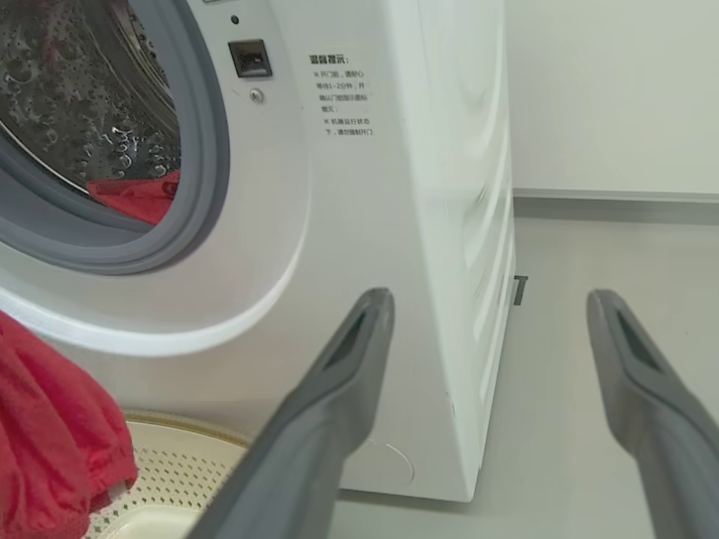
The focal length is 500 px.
Checking: how far is the surface at (455, 526) from my camera right now? I need it in m.
=> The depth is 0.462 m.
Can you tell how far the surface at (180, 30) is from the camera? I need it in m.
=> 0.294 m or so.
Is the surface at (359, 45) more in the foreground than the surface at (663, 50)?
=> Yes.
what depth is the surface at (631, 230) at
I need it in m.
=> I'd estimate 0.828 m.
Estimate how far the surface at (455, 526) lies from the surface at (527, 399) in the physical scene. I need it in m.
=> About 0.181 m.
Please determine whether the surface at (527, 399) is closer to the camera than the surface at (683, 535).
=> No.
Please compute the straight-line distance between the surface at (683, 535) and the surface at (631, 230). I need it in m.
=> That's roughly 0.896 m.
